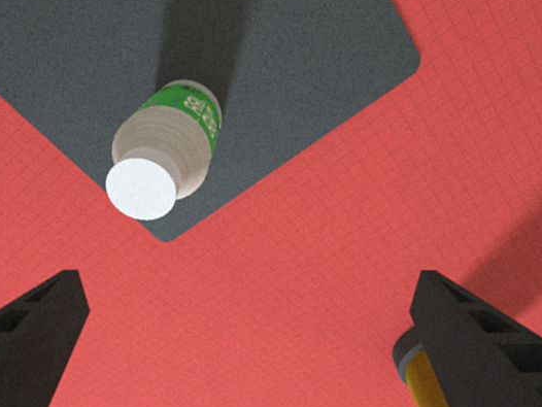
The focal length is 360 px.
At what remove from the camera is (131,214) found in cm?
15.7

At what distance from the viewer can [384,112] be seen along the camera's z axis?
0.26 meters

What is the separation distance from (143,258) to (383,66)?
250mm

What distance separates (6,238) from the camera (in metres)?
0.30

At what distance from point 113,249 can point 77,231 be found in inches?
1.34

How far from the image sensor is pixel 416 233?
31.4cm

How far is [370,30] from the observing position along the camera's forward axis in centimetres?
23.0

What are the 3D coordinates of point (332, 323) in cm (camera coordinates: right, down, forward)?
(6.2, 12.2, 36.6)

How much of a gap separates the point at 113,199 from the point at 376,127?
193 mm

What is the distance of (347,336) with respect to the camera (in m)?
0.38

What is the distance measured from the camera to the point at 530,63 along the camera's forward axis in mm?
248

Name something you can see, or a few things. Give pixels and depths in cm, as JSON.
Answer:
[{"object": "bottle", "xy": [164, 149], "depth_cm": 16.0}]

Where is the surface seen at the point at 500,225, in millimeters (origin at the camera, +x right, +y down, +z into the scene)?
(195, 18, 313)

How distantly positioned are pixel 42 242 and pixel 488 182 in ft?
1.25

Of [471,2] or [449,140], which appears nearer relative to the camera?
[471,2]

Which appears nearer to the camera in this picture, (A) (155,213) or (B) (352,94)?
(A) (155,213)

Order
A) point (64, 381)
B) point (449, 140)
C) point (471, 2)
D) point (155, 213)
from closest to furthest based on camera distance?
point (155, 213), point (471, 2), point (449, 140), point (64, 381)

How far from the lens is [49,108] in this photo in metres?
0.25
